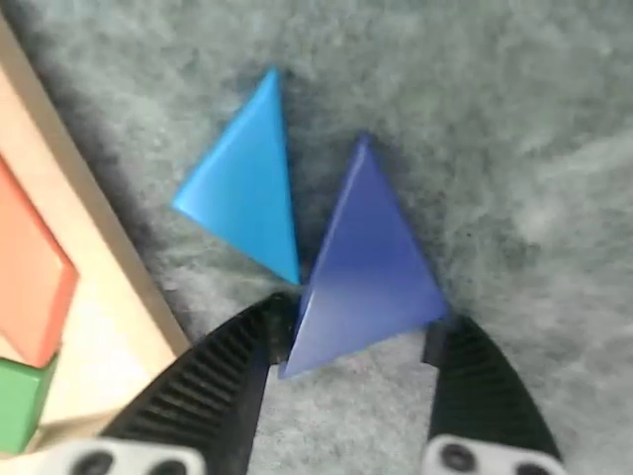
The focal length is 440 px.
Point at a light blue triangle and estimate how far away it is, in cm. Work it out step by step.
Position in the image: (242, 192)
Opposite edges: (180, 187), (288, 176)
Span in the image = sqrt((288 - 180)^2 + (187 - 176)^2) = 109 px
Real span ≈ 2.3 cm
Depth = focal length * real span / span in the image = 440 * 2.3 / 109 = 9.3 cm
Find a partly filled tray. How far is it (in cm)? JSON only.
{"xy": [109, 267], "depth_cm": 10.2}
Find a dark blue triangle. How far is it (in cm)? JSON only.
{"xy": [361, 267], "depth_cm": 10.0}
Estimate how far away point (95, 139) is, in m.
0.10
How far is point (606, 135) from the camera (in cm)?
9.4
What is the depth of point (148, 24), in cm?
8.5
